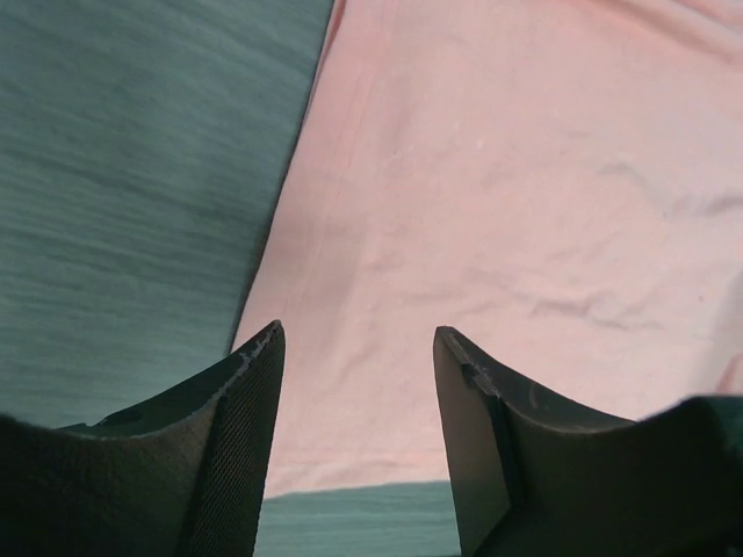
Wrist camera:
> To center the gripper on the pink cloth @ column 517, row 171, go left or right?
Right.
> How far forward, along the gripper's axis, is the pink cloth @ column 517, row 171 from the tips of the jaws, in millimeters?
115 millimeters.
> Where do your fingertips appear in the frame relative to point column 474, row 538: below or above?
Above.
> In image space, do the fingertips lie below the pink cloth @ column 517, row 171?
Yes.
